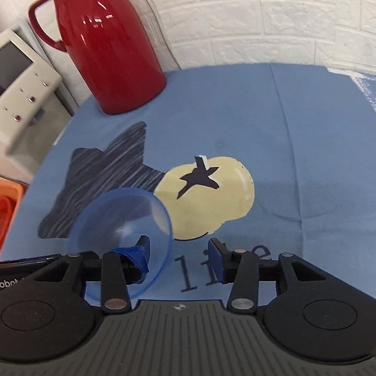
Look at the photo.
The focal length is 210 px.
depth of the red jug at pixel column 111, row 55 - 11 inches
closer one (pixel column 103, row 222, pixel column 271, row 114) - Pixel column 103, row 222
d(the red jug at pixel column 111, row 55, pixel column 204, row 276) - 13 inches
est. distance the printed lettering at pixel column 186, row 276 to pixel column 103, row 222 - 4 inches
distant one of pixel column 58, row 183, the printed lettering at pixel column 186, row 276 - Pixel column 58, row 183
